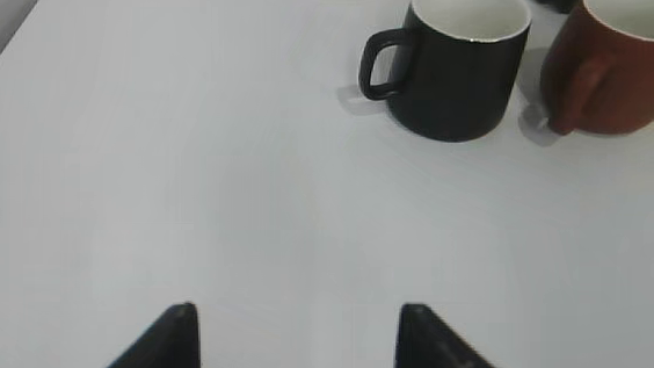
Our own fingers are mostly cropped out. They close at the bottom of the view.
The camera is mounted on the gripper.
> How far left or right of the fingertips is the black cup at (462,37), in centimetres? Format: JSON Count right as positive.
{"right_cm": 10.6}
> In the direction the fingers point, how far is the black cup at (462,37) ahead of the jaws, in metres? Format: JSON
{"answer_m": 0.267}
